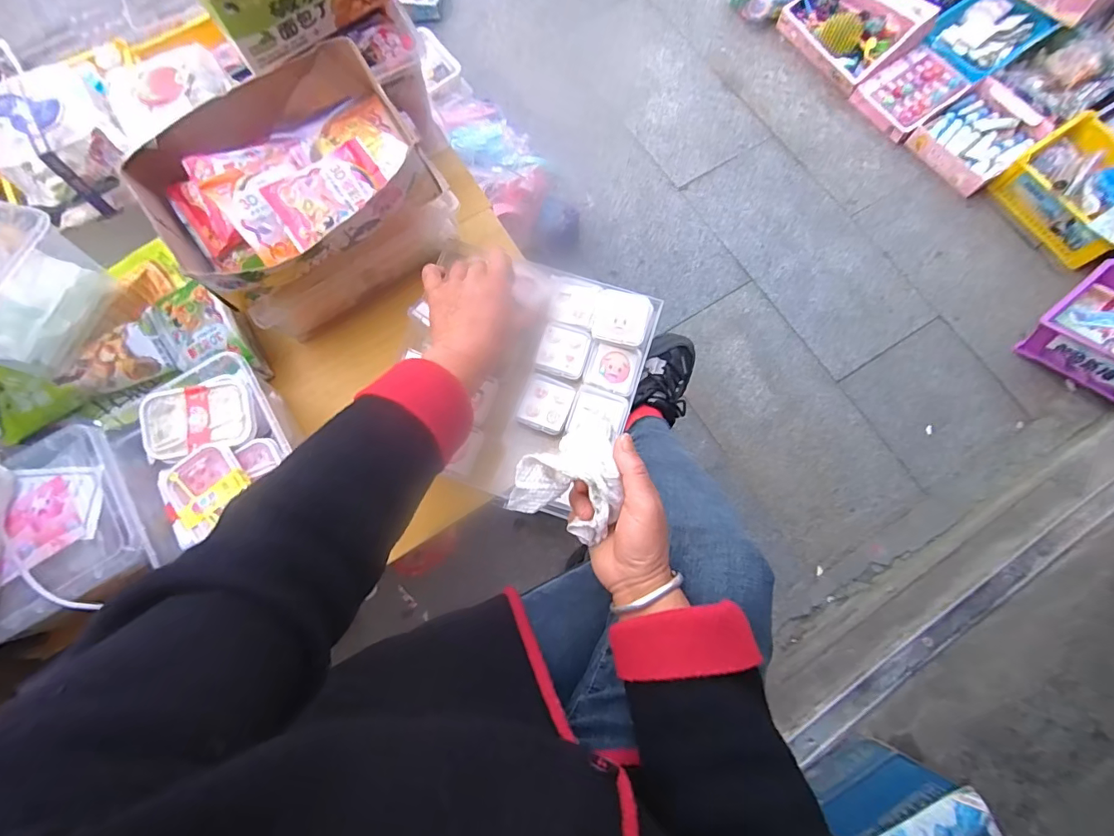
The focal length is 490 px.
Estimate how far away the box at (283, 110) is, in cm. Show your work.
Opposite edges: (183, 270), (403, 122)
Actual size ≈ 26.2 cm
Size in the image = √((403 − 183)² + (270 − 122)²) = 265 px
Depth = focal length × actual size / size in the image = 490 × 26.2 / 265 = 48.4 cm
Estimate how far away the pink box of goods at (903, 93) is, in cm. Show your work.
Opposite edges: (869, 122), (948, 61)
Actual size ≈ 24.7 cm
Size in the image = √((948 − 869)² + (122 − 61)²) = 100 px
Depth = focal length × actual size / size in the image = 490 × 24.7 / 100 = 121.0 cm
